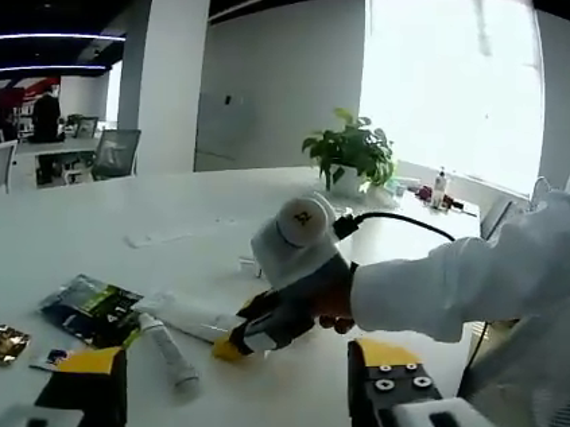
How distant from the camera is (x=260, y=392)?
0.245 meters

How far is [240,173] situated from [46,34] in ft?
15.872

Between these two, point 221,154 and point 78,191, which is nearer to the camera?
point 78,191

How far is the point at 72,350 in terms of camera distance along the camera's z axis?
22.1cm

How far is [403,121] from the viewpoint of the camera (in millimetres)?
2372

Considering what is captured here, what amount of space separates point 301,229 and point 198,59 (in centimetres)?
319.9

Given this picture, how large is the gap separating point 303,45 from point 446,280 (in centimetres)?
321.2

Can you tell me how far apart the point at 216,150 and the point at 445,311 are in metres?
3.930

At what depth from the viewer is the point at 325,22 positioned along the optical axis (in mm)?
2556

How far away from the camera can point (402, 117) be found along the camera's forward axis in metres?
2.372

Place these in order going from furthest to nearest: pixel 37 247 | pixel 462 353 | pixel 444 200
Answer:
pixel 444 200
pixel 37 247
pixel 462 353

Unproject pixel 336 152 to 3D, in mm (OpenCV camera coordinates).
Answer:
(207, -238, 1097)

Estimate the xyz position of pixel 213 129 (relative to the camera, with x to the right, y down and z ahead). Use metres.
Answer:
(-0.986, -1.189, 3.797)

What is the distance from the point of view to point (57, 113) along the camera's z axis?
2.842 metres

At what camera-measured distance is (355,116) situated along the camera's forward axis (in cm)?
259.5

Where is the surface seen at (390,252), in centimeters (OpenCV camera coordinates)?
(25.8, 9.3, 65.3)

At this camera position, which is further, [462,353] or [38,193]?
[38,193]

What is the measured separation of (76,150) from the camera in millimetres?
1838

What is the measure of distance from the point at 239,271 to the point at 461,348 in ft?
1.293

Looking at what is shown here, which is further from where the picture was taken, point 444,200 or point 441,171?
point 441,171

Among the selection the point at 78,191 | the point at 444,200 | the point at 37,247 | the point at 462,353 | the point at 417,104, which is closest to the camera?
the point at 462,353

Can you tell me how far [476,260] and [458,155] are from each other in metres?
2.423

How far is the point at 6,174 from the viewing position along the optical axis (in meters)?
1.094
